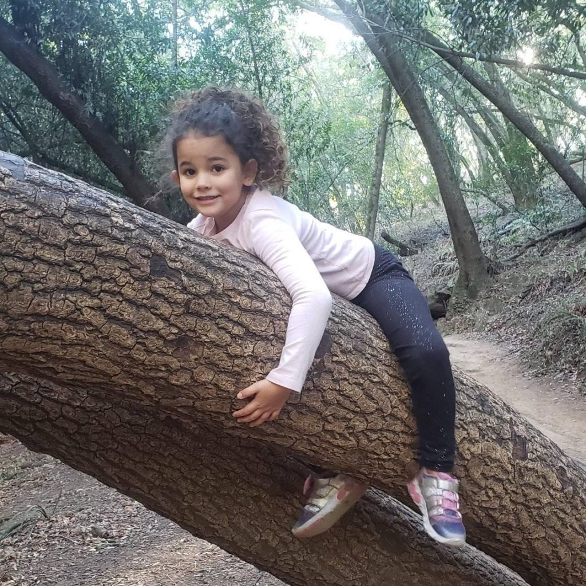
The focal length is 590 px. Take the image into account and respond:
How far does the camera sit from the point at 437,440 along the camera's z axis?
1.75 meters

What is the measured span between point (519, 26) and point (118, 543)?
6.30 meters

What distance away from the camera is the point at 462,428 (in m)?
1.86

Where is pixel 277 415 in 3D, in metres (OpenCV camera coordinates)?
(-0.04, 0.32, 1.55)

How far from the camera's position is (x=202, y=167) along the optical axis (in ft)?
6.32

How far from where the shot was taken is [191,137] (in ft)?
6.28

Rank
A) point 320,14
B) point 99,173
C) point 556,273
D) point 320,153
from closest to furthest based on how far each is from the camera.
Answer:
1. point 99,173
2. point 556,273
3. point 320,153
4. point 320,14

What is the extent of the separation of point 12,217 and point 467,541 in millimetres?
1807

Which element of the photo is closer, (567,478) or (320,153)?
(567,478)

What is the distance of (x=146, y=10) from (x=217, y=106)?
18.2 feet

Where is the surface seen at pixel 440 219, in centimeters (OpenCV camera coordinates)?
(426, -212, 1705)

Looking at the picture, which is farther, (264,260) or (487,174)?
(487,174)

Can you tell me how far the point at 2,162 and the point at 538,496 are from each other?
1.90 meters

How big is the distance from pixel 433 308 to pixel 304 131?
154 inches

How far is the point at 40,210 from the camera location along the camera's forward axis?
4.08ft

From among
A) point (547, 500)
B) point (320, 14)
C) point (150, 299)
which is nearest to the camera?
point (150, 299)

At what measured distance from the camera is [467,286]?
33.8 feet

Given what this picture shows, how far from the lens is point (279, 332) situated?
5.01 feet

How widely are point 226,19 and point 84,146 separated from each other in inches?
115

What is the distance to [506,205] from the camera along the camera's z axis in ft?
42.9

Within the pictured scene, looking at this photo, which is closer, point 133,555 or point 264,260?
point 264,260

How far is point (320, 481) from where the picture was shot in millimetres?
2010

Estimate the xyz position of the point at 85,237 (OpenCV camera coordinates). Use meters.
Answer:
(-0.45, -0.12, 1.29)
